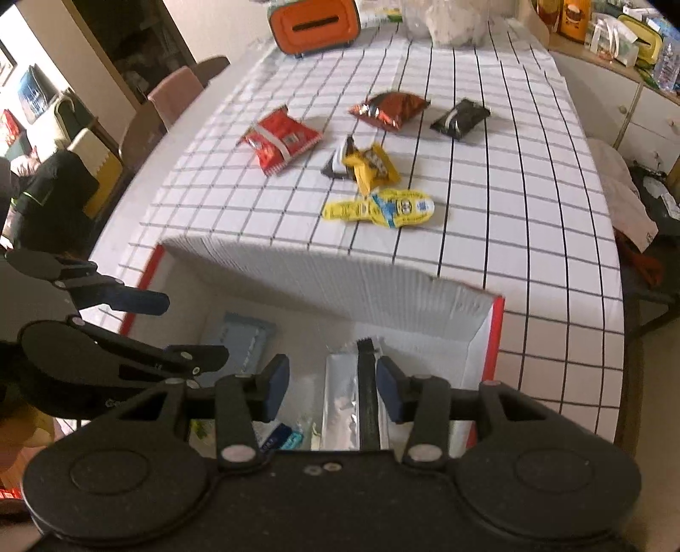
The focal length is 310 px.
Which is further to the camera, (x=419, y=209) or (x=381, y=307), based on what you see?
(x=419, y=209)

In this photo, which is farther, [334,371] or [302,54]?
[302,54]

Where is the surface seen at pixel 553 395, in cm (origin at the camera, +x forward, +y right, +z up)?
(22.2, 19.8, -9.6)

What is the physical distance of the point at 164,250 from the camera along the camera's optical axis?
258mm

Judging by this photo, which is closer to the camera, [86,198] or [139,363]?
[139,363]

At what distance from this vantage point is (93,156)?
1371 mm

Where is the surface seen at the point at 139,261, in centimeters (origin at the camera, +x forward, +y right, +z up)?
(40.3, -28.6, 4.0)

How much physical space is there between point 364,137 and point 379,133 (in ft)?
0.07

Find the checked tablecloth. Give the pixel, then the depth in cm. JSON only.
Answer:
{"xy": [510, 221], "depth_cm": 30.3}

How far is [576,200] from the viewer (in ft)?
0.96

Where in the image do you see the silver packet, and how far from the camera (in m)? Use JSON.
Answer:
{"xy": [350, 399], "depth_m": 0.225}

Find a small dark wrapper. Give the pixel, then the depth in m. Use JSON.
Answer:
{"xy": [338, 164], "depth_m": 0.352}

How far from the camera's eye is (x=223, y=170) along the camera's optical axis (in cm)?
44.0

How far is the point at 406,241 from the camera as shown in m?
0.32

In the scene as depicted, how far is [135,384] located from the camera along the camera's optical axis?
104 mm

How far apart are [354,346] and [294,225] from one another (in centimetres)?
16.1

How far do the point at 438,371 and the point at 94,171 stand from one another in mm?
2064

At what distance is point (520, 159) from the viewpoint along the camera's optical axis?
1.097ft

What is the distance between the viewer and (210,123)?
519 mm

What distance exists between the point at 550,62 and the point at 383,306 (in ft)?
2.21
